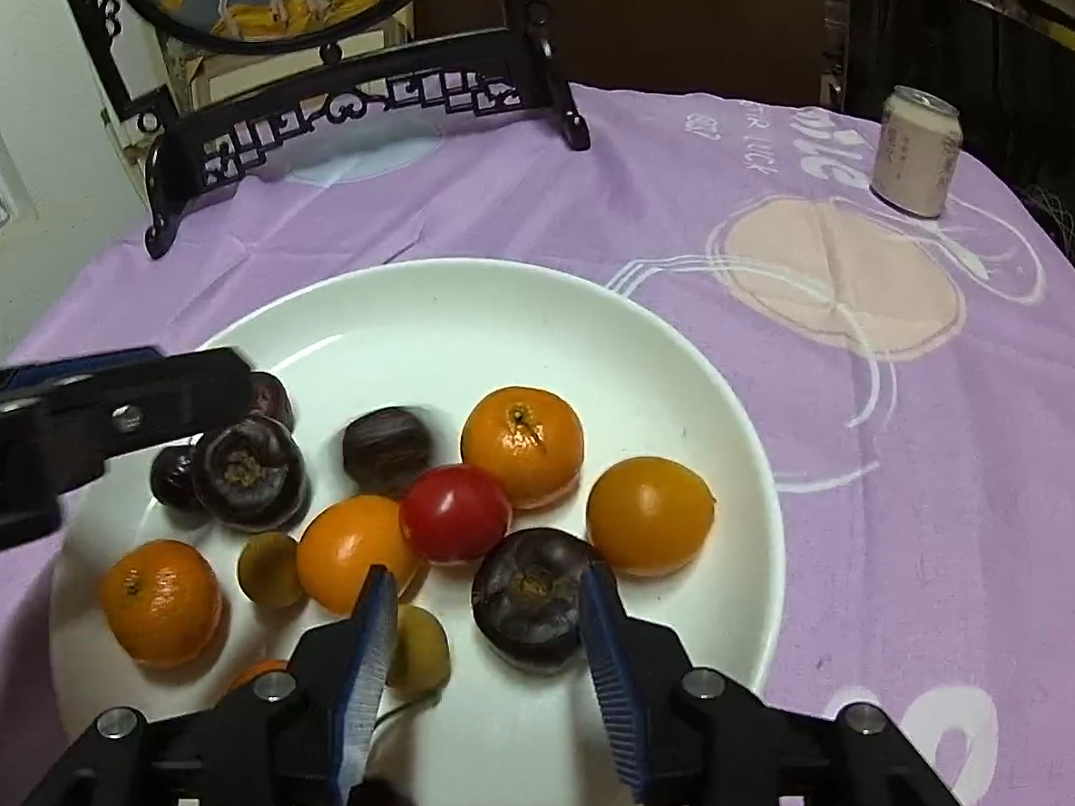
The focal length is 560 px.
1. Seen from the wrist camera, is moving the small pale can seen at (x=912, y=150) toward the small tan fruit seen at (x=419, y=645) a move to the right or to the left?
Left.
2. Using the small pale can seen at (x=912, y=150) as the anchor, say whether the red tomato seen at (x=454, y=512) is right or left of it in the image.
Left.
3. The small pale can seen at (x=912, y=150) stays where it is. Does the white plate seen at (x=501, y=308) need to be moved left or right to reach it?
Right.
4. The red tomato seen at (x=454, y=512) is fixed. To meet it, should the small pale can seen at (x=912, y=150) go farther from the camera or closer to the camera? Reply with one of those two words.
Closer.
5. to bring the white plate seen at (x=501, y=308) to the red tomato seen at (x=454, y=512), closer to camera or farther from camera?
Closer.
